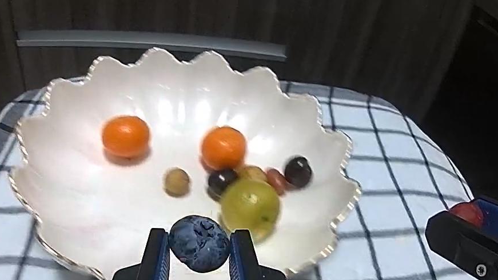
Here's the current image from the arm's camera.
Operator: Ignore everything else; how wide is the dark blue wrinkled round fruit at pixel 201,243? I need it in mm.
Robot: 22mm
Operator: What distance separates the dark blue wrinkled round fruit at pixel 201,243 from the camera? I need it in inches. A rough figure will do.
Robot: 5in
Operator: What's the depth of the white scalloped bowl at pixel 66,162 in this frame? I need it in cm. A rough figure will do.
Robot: 30cm
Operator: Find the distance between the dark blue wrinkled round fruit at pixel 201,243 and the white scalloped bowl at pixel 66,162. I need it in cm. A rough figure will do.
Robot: 22cm
